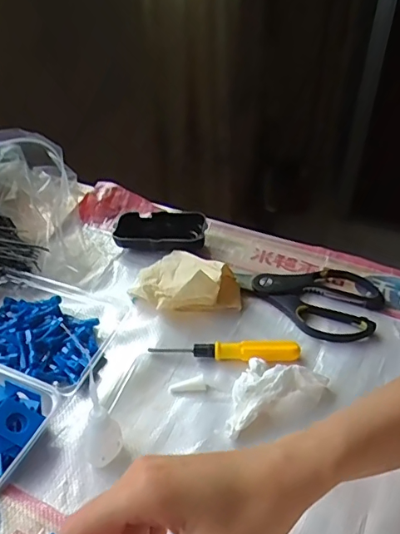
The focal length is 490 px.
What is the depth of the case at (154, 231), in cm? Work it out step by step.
Edges: (114, 230), (205, 231)
Actual span across the view ≈ 11.1 cm
Span in the image = √((205 − 114)² + (231 − 230)²) = 91 px
Depth = focal length × actual span ÷ span in the image = 490 × 11.1 ÷ 91 = 59.8 cm
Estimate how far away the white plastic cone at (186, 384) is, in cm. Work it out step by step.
Edges: (171, 393), (206, 381)
Actual span across the view ≈ 3.5 cm
Span in the image = √((206 − 171)² + (393 − 381)²) = 37 px
Depth = focal length × actual span ÷ span in the image = 490 × 3.5 ÷ 37 = 46.4 cm
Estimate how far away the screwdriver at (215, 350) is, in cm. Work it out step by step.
Edges: (148, 351), (301, 351)
Actual span across the view ≈ 14.8 cm
Span in the image = 301 − 148 = 153 px
Depth = focal length × actual span ÷ span in the image = 490 × 14.8 ÷ 153 = 47.4 cm
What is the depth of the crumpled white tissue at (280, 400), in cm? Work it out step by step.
Edges: (225, 426), (328, 381)
Actual span across the view ≈ 9.7 cm
Span in the image = √((328 − 225)² + (426 − 381)²) = 112 px
Depth = focal length × actual span ÷ span in the image = 490 × 9.7 ÷ 112 = 42.4 cm
